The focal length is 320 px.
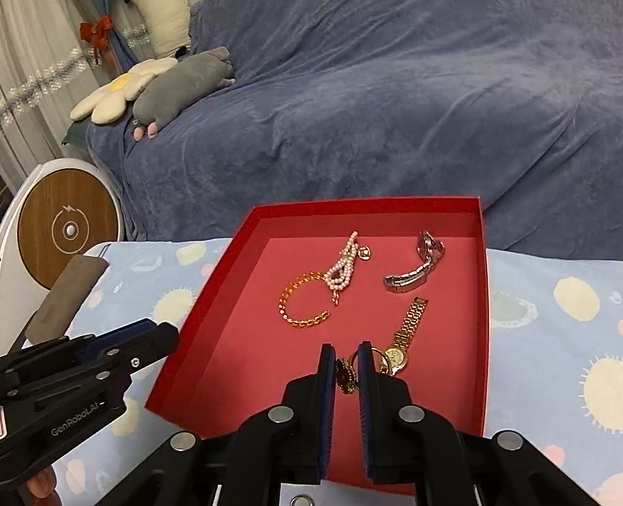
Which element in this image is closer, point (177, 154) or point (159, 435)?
point (159, 435)

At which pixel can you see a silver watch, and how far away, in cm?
(407,282), 26.8 cm

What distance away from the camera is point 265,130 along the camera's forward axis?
2.516 feet

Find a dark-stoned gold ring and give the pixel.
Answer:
(346, 374)

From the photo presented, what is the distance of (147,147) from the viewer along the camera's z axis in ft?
3.214

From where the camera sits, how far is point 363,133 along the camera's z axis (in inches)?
26.14

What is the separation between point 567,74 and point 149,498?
936 mm

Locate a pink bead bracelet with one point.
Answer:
[343,267]

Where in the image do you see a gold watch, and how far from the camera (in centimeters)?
[405, 342], 23.2 centimeters

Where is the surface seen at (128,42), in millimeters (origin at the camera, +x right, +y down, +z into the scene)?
(-1080, -1203, 1314)

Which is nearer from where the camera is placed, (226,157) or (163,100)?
(226,157)

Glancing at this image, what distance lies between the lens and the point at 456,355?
8.42 inches

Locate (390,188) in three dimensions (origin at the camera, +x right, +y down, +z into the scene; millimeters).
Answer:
(177, -147, 699)

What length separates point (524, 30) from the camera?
0.615 meters

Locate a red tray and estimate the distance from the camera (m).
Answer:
(483,327), 0.185 m

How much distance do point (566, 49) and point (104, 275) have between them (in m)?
1.229

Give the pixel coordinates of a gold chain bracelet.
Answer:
(304,303)

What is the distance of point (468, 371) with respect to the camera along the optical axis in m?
0.201

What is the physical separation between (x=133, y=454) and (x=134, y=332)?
0.170 metres

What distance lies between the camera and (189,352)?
264 mm

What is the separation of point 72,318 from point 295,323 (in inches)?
16.27

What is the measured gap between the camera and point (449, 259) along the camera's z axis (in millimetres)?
278

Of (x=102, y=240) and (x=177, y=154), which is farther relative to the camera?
(x=102, y=240)
